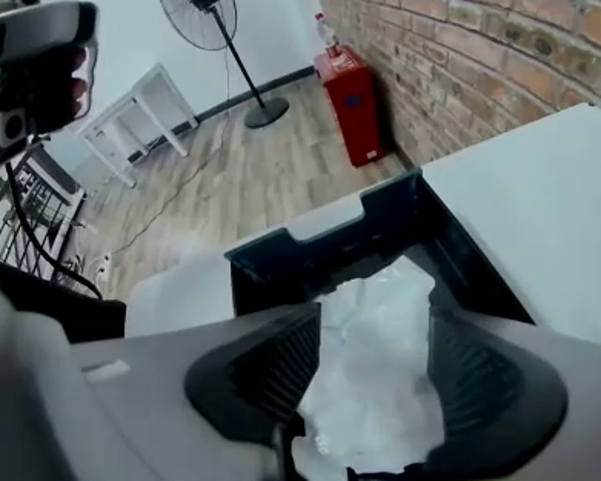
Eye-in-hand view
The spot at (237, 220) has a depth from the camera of 141.4 centimetres.
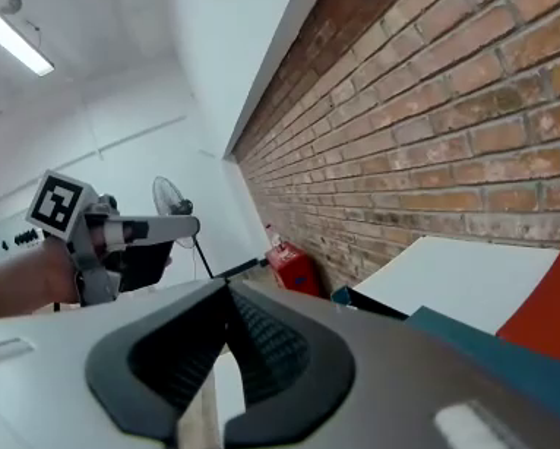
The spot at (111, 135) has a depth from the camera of 205.8 centimetres.
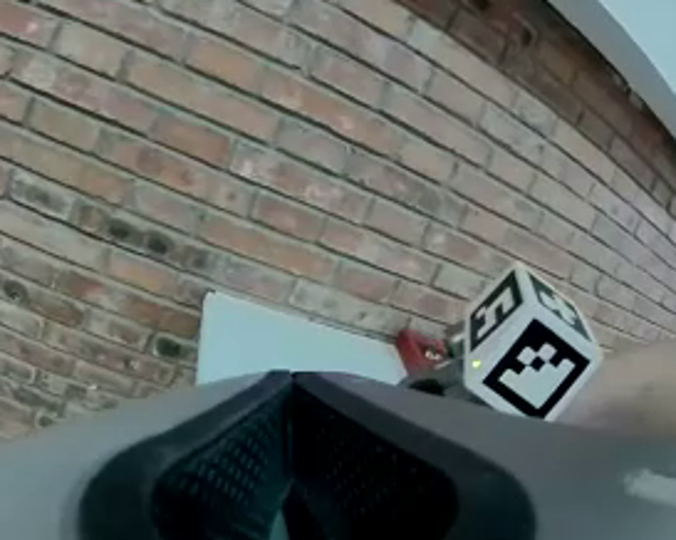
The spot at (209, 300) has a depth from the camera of 56.2 centimetres.
